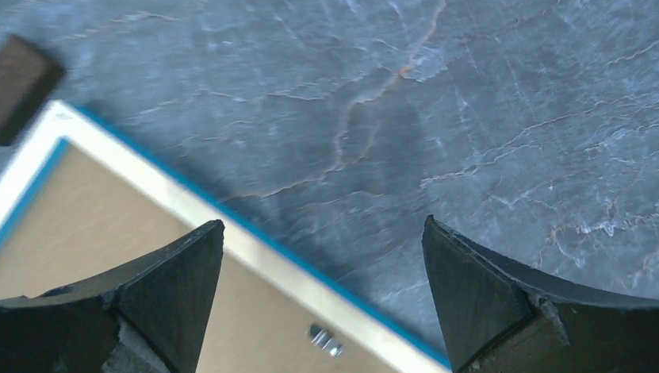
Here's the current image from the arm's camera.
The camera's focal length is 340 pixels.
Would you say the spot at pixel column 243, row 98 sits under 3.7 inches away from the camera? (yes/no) No
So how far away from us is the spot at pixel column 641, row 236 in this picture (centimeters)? 19.6 centimeters
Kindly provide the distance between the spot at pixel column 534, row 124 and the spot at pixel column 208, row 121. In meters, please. 0.191 meters
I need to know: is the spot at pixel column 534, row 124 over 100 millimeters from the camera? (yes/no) Yes
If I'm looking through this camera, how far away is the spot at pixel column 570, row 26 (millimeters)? 199 millimeters
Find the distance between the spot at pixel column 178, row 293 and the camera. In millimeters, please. 101 millimeters
